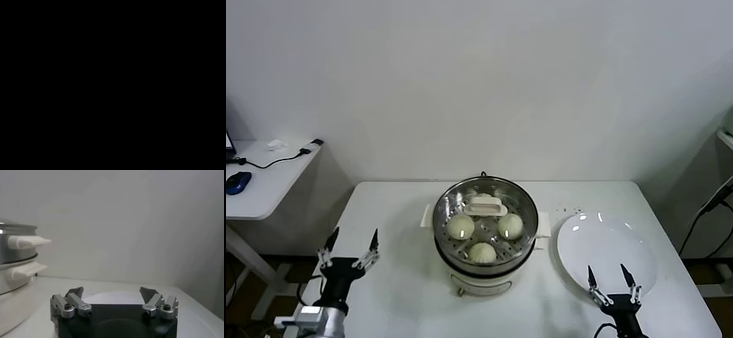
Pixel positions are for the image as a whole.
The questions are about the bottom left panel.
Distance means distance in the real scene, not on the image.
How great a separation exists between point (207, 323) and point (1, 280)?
1.618 ft

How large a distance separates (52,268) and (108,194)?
401mm

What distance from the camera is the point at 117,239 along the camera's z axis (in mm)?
643

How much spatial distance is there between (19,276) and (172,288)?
590mm

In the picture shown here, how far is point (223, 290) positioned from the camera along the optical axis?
0.686m

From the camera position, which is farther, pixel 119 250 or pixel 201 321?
pixel 119 250

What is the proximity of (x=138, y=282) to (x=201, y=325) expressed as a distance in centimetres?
33.0

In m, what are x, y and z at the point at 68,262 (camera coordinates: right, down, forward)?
(-0.194, 0.039, 0.651)

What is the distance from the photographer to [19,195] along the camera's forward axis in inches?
24.15

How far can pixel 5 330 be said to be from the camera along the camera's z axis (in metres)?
0.285

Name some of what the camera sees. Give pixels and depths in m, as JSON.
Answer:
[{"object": "plate", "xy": [108, 296], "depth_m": 0.448}]

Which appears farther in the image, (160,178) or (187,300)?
(160,178)

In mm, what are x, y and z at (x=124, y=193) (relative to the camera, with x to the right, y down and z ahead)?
(52, -247, 618)

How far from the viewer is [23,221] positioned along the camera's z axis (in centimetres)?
62.7

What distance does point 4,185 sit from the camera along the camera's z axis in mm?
607

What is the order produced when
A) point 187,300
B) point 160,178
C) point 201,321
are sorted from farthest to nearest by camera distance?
point 160,178 > point 187,300 > point 201,321

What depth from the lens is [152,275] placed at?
2.192ft

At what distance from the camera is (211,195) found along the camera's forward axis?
626 mm
